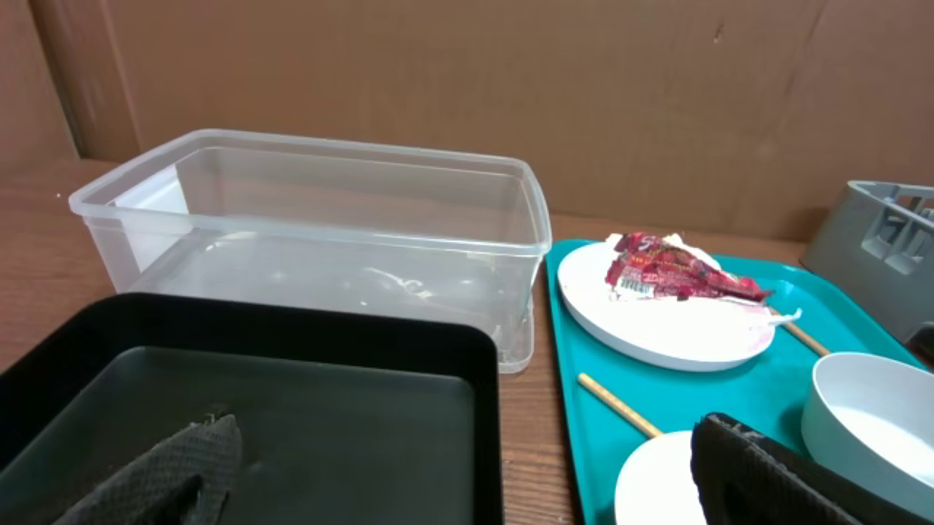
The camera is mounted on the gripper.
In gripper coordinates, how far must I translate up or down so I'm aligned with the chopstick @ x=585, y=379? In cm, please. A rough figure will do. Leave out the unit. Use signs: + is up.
-15
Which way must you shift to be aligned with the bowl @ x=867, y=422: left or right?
right
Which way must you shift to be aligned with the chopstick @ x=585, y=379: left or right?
right
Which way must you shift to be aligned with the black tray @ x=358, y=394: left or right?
left
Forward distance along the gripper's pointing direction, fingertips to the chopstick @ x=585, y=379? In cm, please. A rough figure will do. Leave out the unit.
20
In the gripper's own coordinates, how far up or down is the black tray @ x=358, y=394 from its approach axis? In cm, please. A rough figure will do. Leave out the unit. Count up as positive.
-15
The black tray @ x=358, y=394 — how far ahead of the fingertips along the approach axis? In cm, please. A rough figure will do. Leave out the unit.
18
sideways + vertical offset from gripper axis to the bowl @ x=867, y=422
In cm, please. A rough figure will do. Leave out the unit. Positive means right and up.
[28, -17]
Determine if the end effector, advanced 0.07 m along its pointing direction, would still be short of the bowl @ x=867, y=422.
Yes
